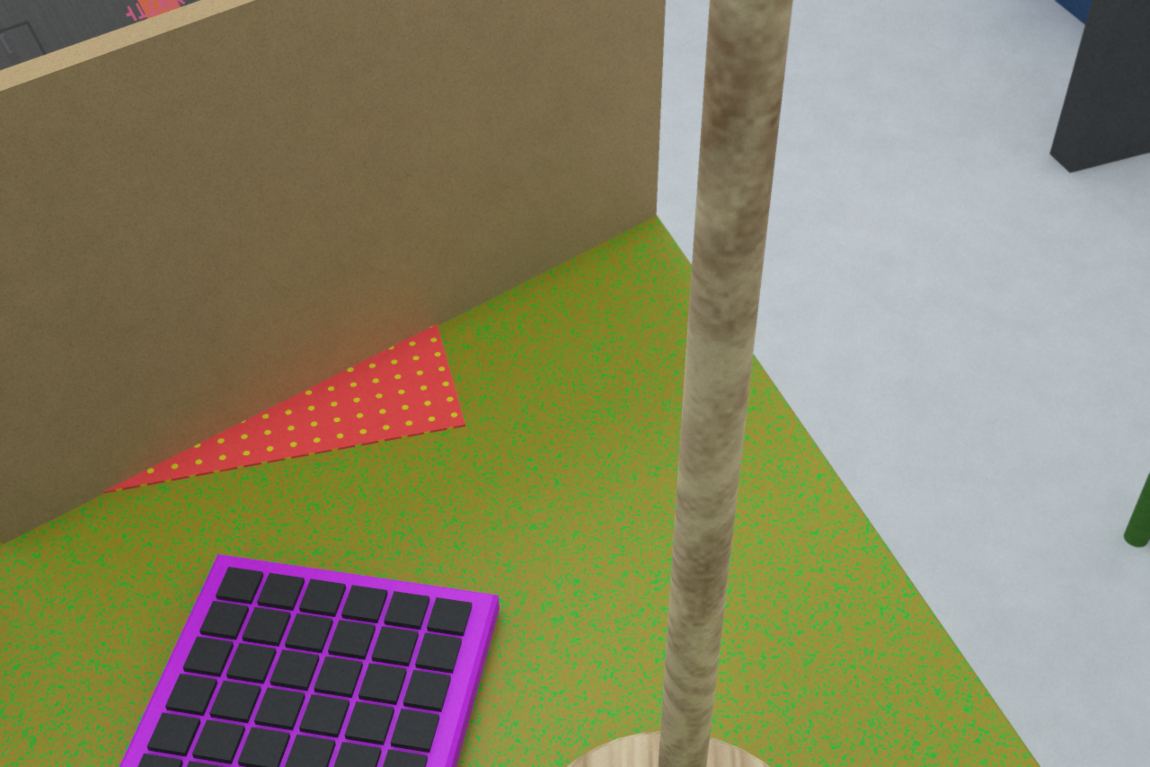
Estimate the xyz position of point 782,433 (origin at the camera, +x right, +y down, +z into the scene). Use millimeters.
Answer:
(104, 25, 708)

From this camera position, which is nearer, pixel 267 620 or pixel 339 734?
pixel 339 734

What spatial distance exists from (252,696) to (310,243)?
21.7 cm

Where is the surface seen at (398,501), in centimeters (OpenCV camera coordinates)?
(-8.4, 5.7, 67.7)

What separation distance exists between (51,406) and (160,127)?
0.458 ft

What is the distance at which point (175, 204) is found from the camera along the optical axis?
2.014ft

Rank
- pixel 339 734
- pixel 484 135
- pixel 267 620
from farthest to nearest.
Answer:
pixel 484 135
pixel 267 620
pixel 339 734

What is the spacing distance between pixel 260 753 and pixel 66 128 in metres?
0.259

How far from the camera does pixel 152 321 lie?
64.2 centimetres

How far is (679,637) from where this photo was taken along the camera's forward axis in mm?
418

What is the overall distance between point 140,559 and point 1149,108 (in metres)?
1.897

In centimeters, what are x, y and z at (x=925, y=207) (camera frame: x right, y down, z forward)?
(52.5, -26.3, 211.7)

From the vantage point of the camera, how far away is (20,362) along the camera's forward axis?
609 millimetres

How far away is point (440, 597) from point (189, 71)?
24.6cm

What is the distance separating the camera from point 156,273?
2.061 ft

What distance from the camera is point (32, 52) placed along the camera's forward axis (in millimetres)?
748

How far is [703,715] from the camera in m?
0.447

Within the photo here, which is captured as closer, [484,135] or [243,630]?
[243,630]

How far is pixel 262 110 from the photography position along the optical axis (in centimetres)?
61.5

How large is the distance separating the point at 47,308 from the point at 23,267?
25 mm

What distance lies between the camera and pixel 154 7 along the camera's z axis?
0.779 metres

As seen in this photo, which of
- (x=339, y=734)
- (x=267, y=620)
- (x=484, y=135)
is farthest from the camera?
(x=484, y=135)
